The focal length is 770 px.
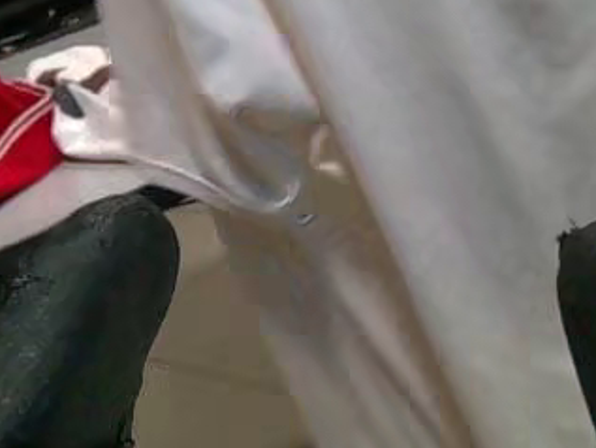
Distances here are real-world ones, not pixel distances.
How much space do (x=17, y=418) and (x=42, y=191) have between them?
46.3 cm

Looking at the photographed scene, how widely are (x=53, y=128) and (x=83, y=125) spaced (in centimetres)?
2.2

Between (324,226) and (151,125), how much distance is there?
0.368 feet

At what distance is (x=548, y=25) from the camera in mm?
346

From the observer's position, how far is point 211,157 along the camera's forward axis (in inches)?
15.42

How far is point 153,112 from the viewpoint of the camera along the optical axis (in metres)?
0.41

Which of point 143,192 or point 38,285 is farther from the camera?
point 143,192

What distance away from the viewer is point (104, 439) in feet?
0.24

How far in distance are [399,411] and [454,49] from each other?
22.1 cm

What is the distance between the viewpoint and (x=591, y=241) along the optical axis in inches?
3.61

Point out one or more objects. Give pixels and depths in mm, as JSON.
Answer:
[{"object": "shirt", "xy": [497, 91], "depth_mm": 352}]

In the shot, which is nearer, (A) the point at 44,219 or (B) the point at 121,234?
(B) the point at 121,234

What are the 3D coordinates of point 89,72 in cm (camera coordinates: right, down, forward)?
(-16.1, -11.7, 58.2)

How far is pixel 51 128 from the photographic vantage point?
1.778 feet

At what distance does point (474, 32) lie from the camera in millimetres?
341

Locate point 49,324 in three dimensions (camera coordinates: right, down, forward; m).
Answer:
(-0.022, 0.009, 0.068)

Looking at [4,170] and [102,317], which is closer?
[102,317]

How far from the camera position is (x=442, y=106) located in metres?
0.35
